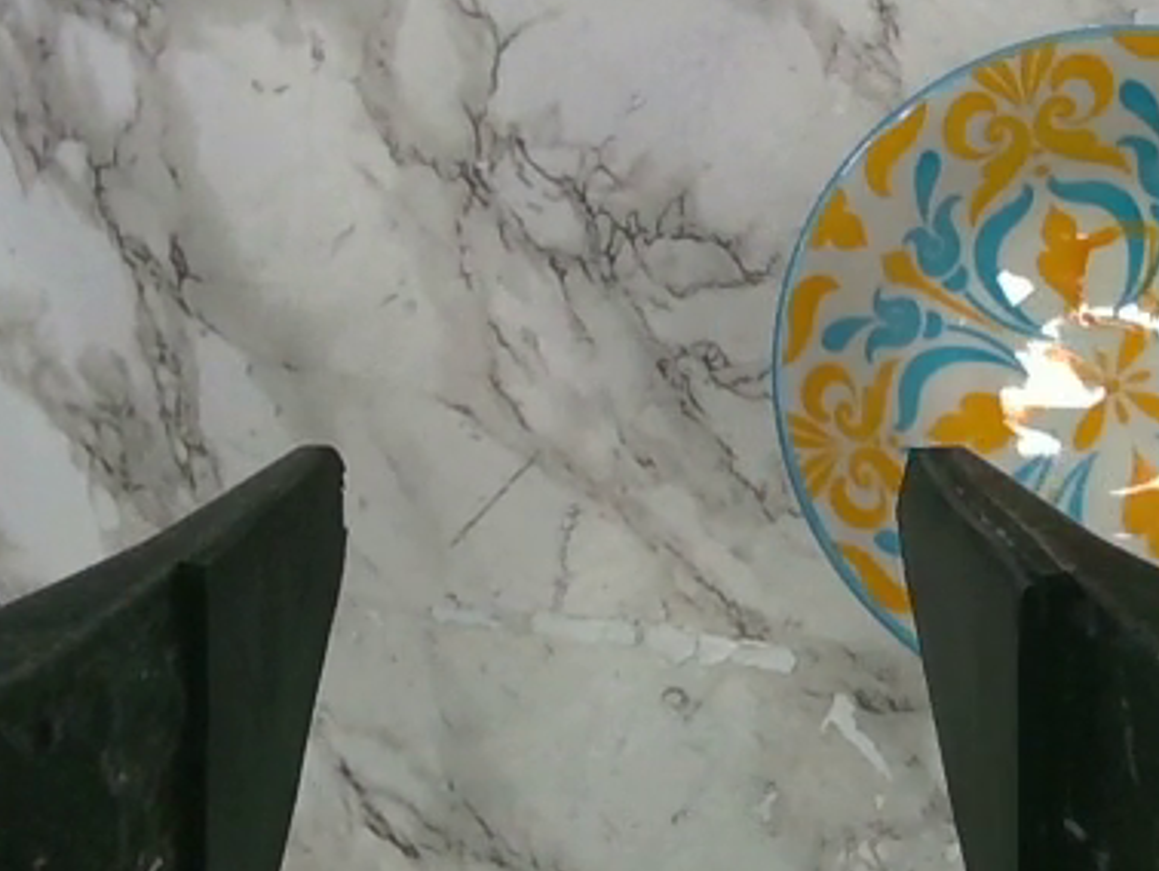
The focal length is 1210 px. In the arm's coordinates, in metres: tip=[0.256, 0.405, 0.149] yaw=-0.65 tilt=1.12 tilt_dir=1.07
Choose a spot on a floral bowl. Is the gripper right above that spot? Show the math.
Floral bowl: pixel (1145, 265)
Spot straight below the gripper: (811, 521)
Gap right in the image ≈ 0.075 m
Gap up in the image ≈ 0.050 m
Image right, in the arm's axes = (cos(yaw), sin(yaw)) = (cos(-0.65), sin(-0.65)) = (0.796, -0.605)
Image up, in the arm's axes = (-sin(yaw), cos(yaw)) = (0.605, 0.796)
Move = gap right × image right + gap up × image up = 0.075 × (0.796, -0.605) + 0.050 × (0.605, 0.796) = (0.090, -0.006) m
Target = tip + move = (0.256, 0.405) + (0.090, -0.006) = (0.346, 0.399) m
Distance to move = √(0.090² + (-0.006)²) = 0.090 m
Lined up (within 0.02 m)? 0.090 ≥ 0.02, so no
